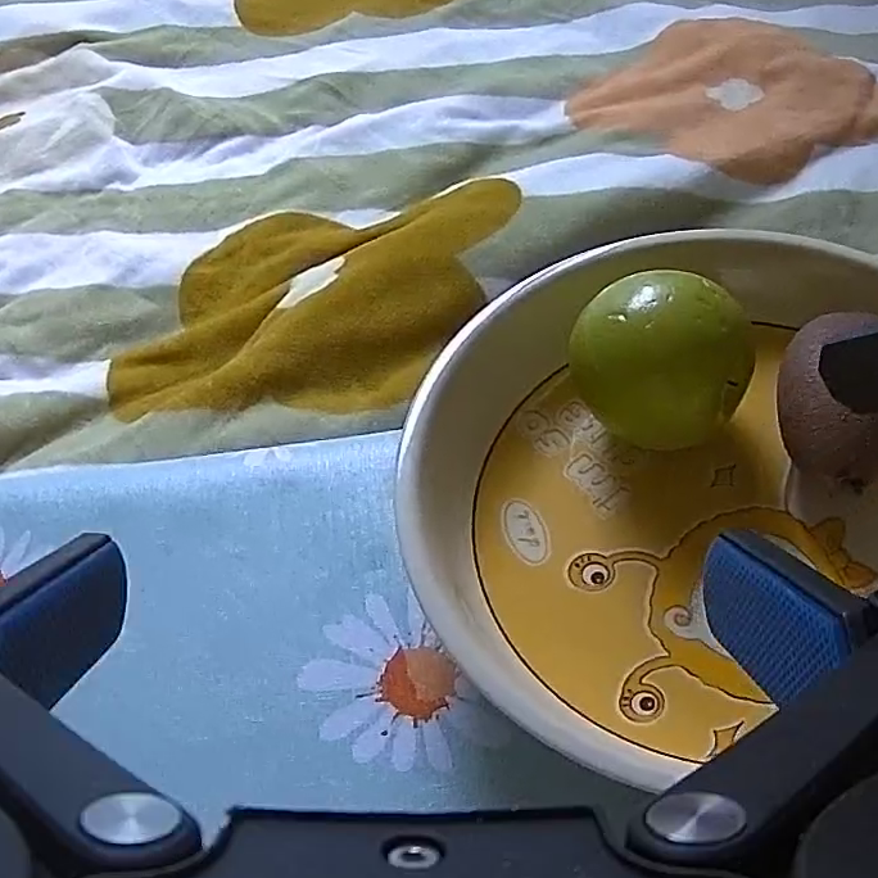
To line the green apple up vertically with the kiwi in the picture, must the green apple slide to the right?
yes
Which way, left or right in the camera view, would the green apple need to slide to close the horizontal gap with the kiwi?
right
